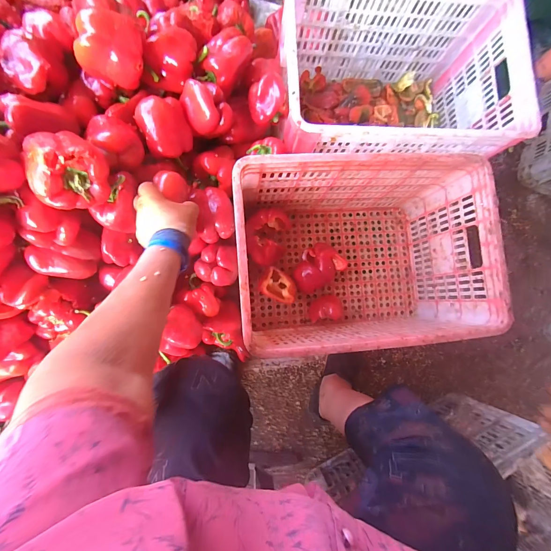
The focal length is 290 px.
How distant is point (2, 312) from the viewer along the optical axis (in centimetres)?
49.7

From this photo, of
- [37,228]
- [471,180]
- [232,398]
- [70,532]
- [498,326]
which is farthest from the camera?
[471,180]

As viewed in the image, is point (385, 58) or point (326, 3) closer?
point (326, 3)

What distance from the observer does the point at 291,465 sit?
0.73 meters

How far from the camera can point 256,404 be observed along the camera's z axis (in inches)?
29.79

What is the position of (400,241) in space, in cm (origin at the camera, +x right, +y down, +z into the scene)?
(35.9, -9.8, 82.5)

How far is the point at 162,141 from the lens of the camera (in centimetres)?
50.4

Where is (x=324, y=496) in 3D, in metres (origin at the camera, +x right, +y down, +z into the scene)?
(0.053, 0.241, 0.313)

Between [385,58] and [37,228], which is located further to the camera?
[385,58]

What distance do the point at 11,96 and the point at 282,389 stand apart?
2.541 feet

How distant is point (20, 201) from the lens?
0.41 metres

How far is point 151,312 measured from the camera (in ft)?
1.03

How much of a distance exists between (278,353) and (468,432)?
0.53 meters

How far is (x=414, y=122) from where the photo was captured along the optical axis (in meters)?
0.84

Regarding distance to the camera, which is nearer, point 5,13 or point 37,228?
point 37,228

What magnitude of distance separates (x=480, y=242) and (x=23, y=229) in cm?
81.5

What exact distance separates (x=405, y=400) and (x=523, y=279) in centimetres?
69.3

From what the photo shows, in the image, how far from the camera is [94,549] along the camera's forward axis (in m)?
0.13

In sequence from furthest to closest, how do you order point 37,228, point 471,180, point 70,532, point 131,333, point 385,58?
point 385,58 > point 471,180 > point 37,228 > point 131,333 > point 70,532

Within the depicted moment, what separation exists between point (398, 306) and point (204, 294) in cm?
54.2

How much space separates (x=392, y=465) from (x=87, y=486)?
0.37 meters

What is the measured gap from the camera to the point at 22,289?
0.49 meters

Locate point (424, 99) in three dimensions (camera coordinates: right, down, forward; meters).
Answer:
(0.442, -0.524, 0.854)
